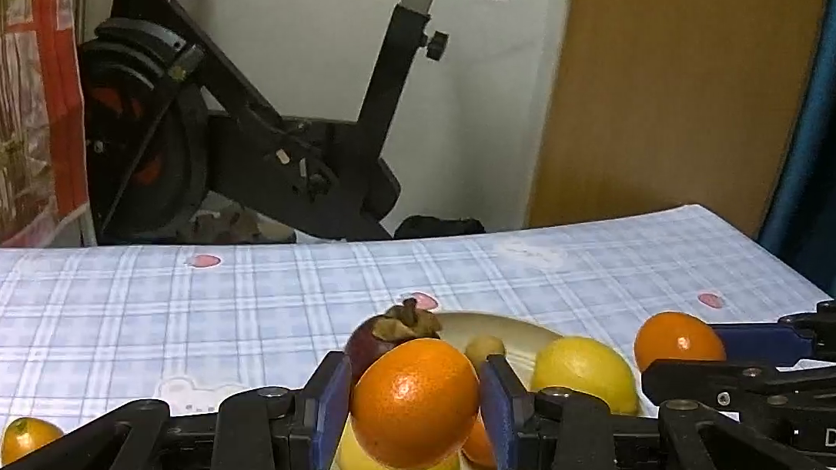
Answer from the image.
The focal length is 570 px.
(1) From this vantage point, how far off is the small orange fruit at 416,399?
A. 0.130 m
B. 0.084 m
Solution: A.
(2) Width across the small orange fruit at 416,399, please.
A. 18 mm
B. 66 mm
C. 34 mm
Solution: C.
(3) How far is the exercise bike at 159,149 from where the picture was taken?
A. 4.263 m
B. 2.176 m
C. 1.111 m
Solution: C.
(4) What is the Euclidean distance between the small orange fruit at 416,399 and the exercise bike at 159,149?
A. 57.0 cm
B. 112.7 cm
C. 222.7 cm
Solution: B.
